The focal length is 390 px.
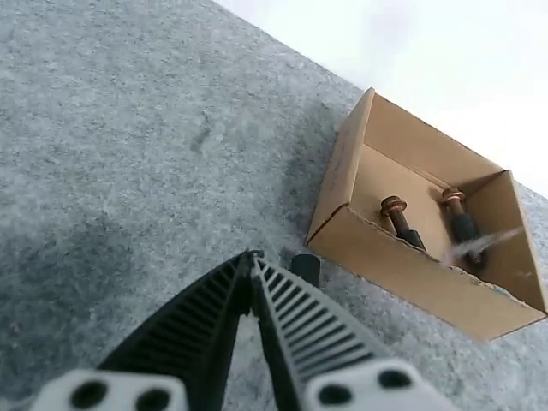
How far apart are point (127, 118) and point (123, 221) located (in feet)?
0.285

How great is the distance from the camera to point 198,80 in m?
0.327

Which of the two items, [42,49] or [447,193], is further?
[447,193]

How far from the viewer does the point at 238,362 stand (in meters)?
0.193

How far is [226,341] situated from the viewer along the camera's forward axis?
3.99 inches

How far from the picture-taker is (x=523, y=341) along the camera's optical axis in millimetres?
289

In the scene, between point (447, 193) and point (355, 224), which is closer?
point (355, 224)

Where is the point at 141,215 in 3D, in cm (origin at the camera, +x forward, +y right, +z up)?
(22.4, -7.7, -0.6)

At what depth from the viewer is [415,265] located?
239 mm

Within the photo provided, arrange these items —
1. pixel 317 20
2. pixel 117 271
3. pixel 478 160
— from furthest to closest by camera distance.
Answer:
pixel 317 20 → pixel 478 160 → pixel 117 271

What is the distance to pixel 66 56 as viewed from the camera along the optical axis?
0.925 ft

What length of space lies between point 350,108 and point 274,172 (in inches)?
6.16

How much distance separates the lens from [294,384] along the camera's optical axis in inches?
3.05

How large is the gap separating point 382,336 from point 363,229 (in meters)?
0.068

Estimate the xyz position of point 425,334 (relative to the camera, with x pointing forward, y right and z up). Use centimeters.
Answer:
(25.5, 9.9, -8.5)

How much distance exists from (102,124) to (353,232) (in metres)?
0.176

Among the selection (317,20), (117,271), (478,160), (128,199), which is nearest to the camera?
(117,271)

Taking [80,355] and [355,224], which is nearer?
[80,355]

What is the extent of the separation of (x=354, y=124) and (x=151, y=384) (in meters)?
0.264

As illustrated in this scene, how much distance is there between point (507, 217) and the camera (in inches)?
12.33

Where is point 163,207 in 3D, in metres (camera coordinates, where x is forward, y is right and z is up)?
(0.233, -0.068, -0.002)

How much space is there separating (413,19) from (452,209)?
191 millimetres

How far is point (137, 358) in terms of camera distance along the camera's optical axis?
0.084 meters
